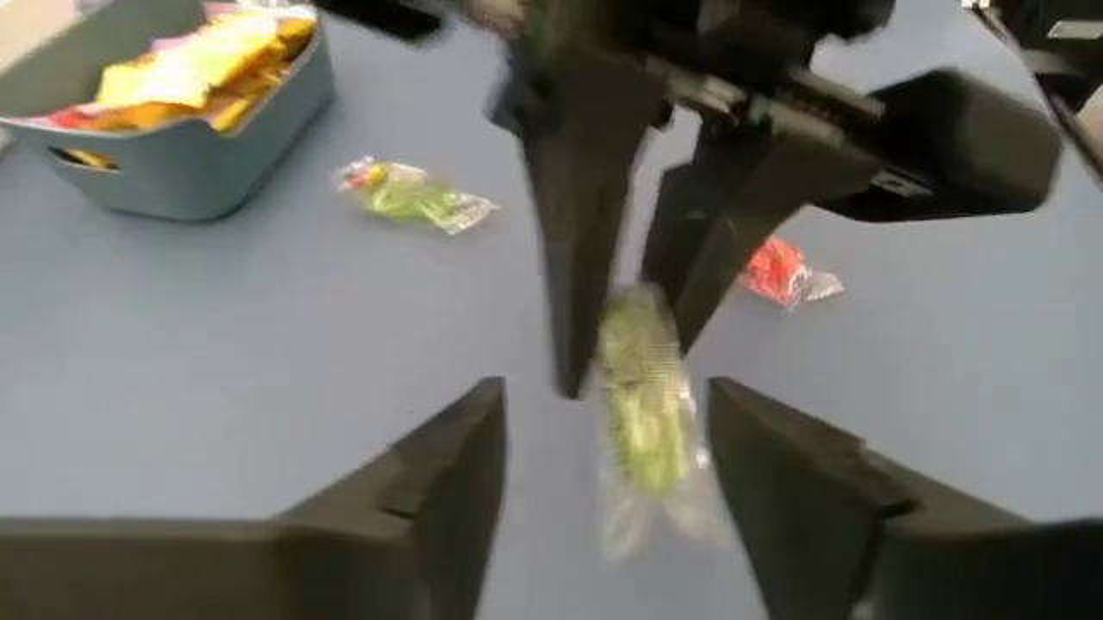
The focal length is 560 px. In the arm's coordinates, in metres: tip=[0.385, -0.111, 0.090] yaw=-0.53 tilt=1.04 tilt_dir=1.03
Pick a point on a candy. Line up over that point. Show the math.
Candy: at (647, 414)
Going straight down, the gripper lands at: (582, 553)
Error right in the picture ≈ 0.010 m
Error up in the picture ≈ 0.006 m
Picture right, in the arm's axes = (cos(yaw), sin(yaw)) = (cos(-0.53), sin(-0.53)) = (0.863, -0.506)
Picture up, in the arm's axes = (-sin(yaw), cos(yaw)) = (0.506, 0.863)
Move = error right × picture right + error up × picture up = 0.010 × (0.863, -0.506) + 0.006 × (0.506, 0.863) = (0.012, 0.000) m
New position = tip + move = (0.385, -0.111) + (0.012, 0.000) = (0.397, -0.111) m
Distance to move = √(0.012² + 0.000²) = 0.012 m
Lined up already (within 0.02 m)? 0.012 < 0.02, so yes
